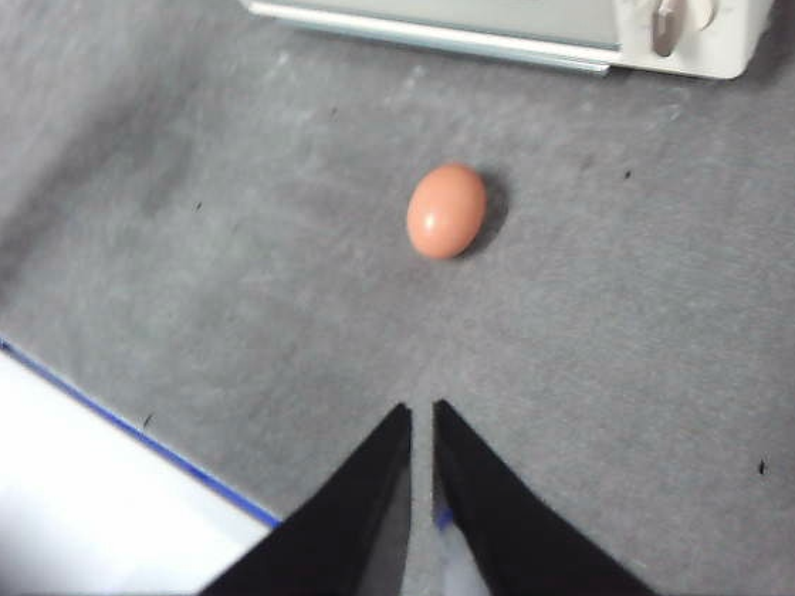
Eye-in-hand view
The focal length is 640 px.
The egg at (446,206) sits 24.1 centimetres from the gripper's fingertips.
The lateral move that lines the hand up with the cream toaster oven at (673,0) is 11.4 centimetres right.
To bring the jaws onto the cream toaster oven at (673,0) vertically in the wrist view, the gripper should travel 8.0 centimetres up.
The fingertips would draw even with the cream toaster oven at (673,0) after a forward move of 21.0 centimetres.
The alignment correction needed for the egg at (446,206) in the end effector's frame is 1.5 centimetres right and 2.5 centimetres down.
